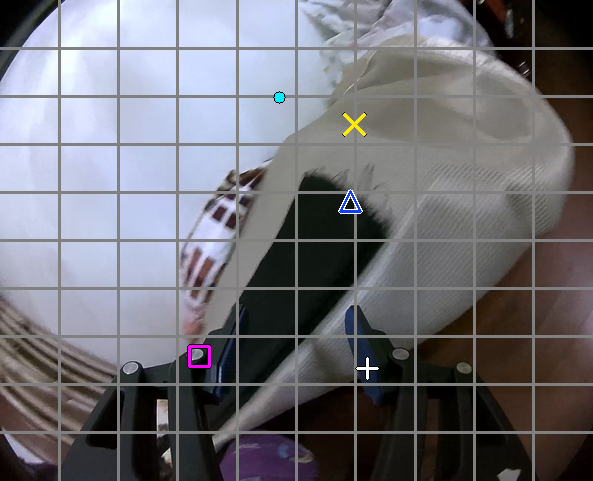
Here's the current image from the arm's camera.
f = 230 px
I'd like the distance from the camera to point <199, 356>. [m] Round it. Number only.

0.07

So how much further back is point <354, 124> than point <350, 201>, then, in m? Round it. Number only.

0.09

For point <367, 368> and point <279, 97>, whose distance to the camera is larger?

point <279, 97>

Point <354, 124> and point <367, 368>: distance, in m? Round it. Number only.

0.37

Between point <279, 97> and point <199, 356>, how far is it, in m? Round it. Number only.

0.81

